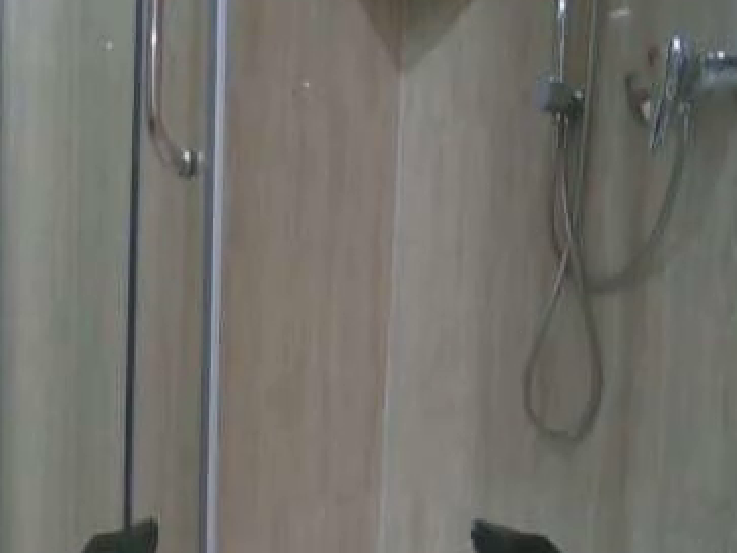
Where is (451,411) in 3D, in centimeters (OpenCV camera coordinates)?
(15.8, 19.9, 131.6)

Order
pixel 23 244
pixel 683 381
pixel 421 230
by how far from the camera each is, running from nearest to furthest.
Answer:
pixel 23 244
pixel 683 381
pixel 421 230

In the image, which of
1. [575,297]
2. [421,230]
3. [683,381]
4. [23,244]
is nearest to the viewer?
[23,244]

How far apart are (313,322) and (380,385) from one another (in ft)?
0.71

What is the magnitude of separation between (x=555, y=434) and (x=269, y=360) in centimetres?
51.0

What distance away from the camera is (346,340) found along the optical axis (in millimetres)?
1334

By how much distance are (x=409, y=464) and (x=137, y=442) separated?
2.866ft

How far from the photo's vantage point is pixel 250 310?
1.16 m

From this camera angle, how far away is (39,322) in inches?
33.62

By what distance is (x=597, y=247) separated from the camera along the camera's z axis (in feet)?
3.78

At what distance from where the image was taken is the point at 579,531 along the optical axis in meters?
1.15

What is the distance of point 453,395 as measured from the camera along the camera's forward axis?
4.312ft

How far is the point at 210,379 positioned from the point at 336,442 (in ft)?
2.63

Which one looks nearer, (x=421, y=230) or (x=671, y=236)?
(x=671, y=236)

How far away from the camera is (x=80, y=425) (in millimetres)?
917

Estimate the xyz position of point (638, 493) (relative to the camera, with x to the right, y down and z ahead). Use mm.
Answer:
(422, 259, 1097)

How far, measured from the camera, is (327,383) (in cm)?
130.6

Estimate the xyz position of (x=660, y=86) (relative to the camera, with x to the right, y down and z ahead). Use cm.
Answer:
(44.0, -21.6, 108.6)

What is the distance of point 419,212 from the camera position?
4.550 ft

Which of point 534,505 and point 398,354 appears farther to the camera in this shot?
point 398,354

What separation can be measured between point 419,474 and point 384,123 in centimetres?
54.4

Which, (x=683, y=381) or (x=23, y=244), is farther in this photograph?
(x=683, y=381)

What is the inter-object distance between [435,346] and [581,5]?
1.718 feet
